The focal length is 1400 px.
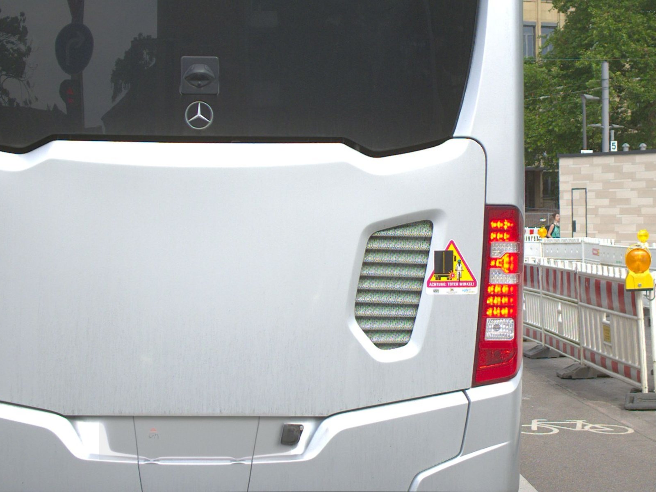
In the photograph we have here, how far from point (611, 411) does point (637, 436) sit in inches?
53.2

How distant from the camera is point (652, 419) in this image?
35.9 feet

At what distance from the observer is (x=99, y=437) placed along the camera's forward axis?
5.23m

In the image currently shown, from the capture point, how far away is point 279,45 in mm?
5185

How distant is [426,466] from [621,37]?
236 ft

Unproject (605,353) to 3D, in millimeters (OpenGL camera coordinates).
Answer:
(2565, -986, -12969)

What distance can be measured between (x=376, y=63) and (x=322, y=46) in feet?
0.78

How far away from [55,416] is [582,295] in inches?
370

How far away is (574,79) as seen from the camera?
3087 inches

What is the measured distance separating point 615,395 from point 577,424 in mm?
1905

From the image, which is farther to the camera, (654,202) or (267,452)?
(654,202)

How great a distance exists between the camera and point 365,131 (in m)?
5.22

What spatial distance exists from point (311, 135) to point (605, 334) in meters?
8.30

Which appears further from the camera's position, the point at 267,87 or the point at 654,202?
the point at 654,202

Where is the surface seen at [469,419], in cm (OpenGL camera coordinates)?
(53, -64, -524)

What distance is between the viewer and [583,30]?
3139 inches

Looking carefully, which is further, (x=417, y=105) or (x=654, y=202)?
(x=654, y=202)

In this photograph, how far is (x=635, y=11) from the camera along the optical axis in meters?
74.2

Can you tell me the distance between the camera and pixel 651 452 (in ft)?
30.8

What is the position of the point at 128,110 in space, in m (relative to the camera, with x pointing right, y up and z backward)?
(-0.73, 0.50, -5.16)

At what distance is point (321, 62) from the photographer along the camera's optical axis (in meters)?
5.20
